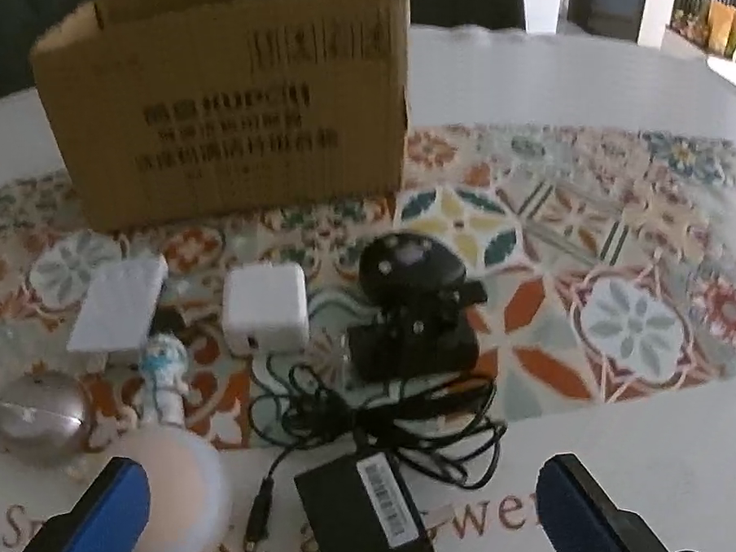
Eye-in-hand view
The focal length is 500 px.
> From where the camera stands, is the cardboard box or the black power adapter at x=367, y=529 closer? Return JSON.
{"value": "black power adapter"}
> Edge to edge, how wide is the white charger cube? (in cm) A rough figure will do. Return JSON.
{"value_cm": 4}
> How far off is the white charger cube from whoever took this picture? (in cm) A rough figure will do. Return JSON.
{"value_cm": 25}
